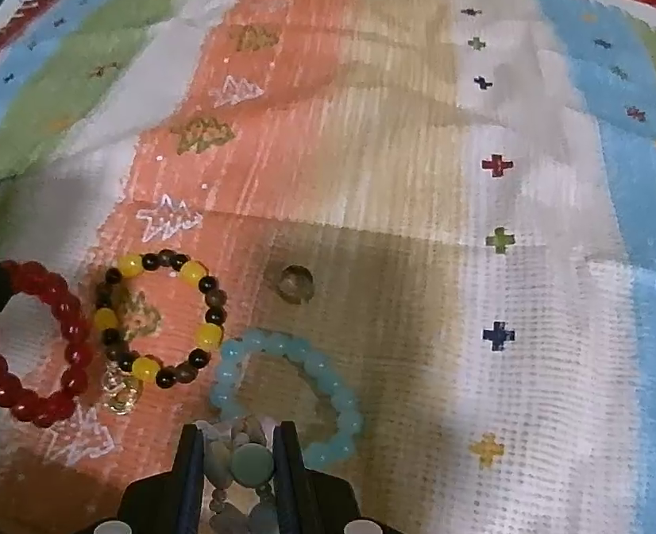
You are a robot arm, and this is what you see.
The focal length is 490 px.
### How far back from the lens is pixel (x=7, y=202), in cm? Just the number.
28.6

### What is the depth value of pixel (x=214, y=480), in cm? Just the number.
11.3

### Find out if pixel (x=600, y=164) is farther than 20cm from the camera
Yes.

### Guess how far pixel (x=472, y=530) is from the lens. Give it in cm. Just the number.
17.5

### What distance is pixel (x=580, y=510) from the camera at, in cm? Just the number.
17.7

### Which has the larger distance to the camera, pixel (x=458, y=246) or pixel (x=395, y=121)?
pixel (x=395, y=121)

### Kindly provide the distance between pixel (x=580, y=510) and pixel (x=472, y=530). Give it in cm. Just the number.
5.4

### How much distance lies between pixel (x=7, y=202) and pixel (x=214, y=480), point to point, in cm? Just the number.
27.8

